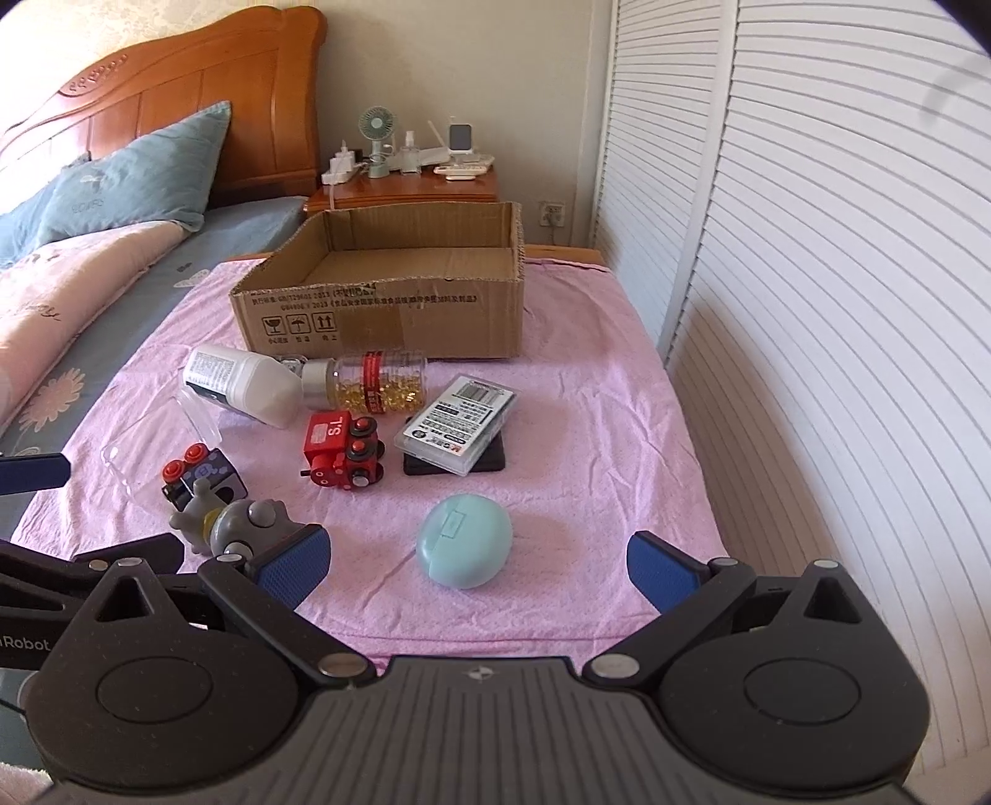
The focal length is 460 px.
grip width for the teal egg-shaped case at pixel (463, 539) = 5.2 cm
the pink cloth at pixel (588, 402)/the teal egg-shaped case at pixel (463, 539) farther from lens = the pink cloth
